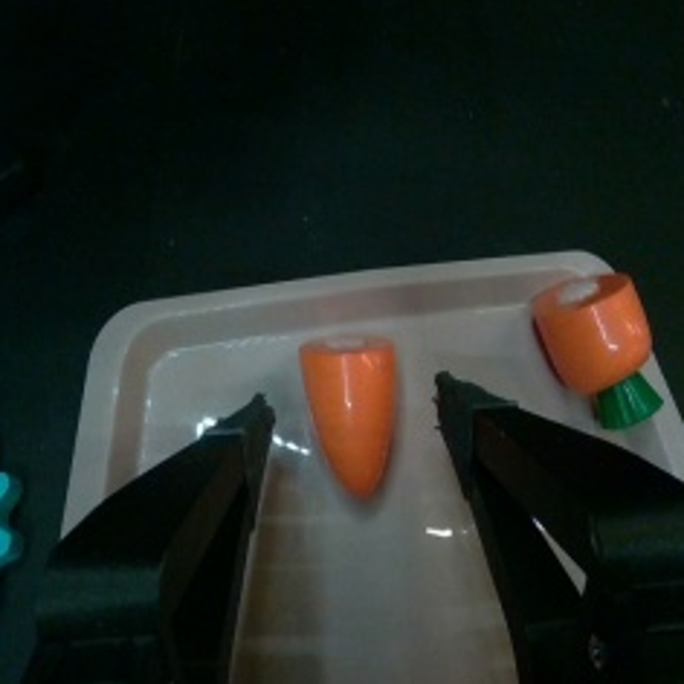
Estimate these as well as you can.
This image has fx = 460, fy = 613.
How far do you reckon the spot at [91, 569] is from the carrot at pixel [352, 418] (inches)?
3.5
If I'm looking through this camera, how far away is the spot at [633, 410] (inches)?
6.3
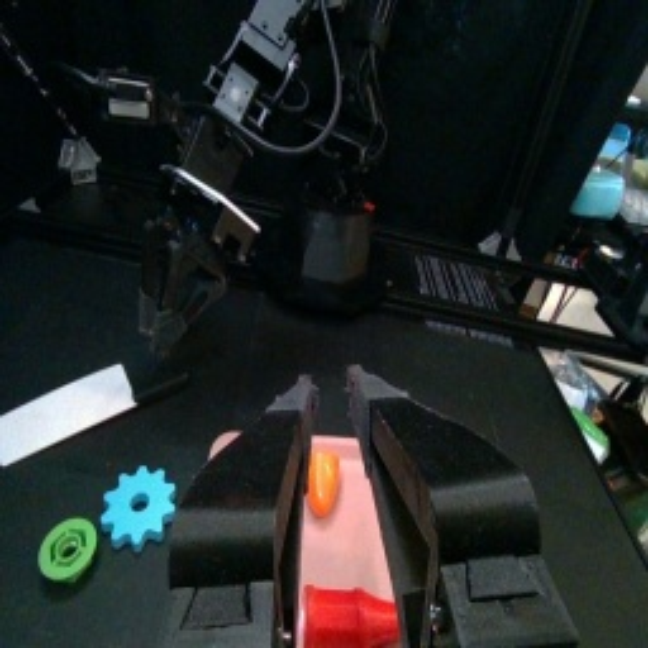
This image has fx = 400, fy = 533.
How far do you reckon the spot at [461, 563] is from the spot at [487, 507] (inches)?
0.3
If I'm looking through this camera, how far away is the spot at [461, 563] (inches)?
2.8
